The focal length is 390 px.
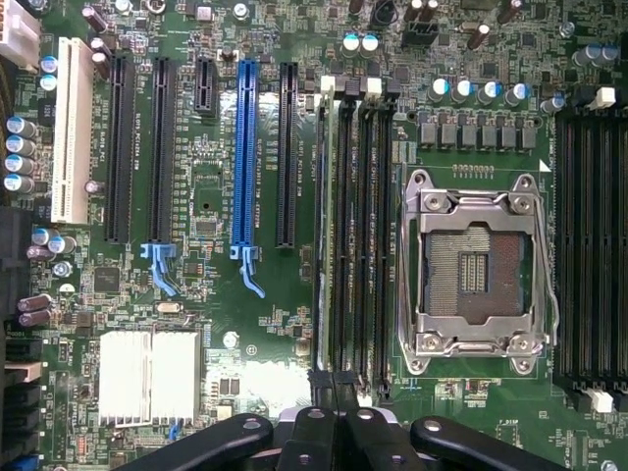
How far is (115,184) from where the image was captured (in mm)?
184

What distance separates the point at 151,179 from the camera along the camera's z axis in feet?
0.615

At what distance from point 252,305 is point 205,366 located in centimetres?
3.8

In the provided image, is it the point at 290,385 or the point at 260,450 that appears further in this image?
the point at 290,385

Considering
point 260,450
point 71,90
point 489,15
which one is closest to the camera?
point 260,450

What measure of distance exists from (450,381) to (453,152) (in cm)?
11.7

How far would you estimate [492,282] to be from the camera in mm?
194

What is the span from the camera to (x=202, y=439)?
0.277 ft

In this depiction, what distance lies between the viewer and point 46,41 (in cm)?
19.0

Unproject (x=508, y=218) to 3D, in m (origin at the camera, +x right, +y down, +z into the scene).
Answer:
(0.097, -0.011, 0.190)

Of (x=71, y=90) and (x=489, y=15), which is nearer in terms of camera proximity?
(x=71, y=90)

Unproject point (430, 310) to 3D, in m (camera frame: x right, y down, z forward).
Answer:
(0.058, 0.035, 0.192)

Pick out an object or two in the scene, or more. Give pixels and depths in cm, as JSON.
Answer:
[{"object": "socket", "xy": [478, 270], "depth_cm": 19.4}, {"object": "ram", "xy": [324, 236], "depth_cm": 19.1}, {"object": "board", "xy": [217, 196], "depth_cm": 19.2}]

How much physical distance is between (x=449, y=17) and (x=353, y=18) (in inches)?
1.99

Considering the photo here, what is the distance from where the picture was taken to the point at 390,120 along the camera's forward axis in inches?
7.59

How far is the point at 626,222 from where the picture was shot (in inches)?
7.83

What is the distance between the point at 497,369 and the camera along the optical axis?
19.6 centimetres

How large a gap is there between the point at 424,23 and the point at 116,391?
9.06 inches
